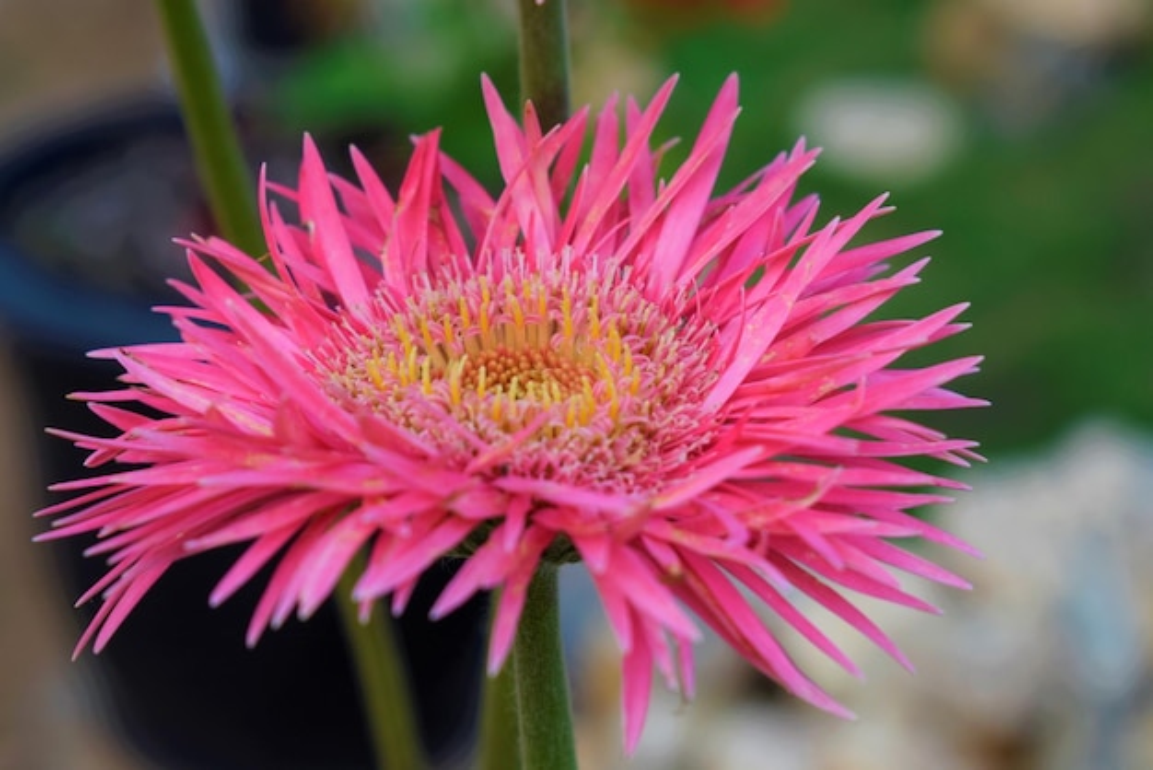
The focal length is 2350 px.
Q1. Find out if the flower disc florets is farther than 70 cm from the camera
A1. No

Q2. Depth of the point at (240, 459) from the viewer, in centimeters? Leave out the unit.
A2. 23.7

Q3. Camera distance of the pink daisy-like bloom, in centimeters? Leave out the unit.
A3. 27.6

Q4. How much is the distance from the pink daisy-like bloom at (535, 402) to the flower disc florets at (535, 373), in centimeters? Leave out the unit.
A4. 1.1

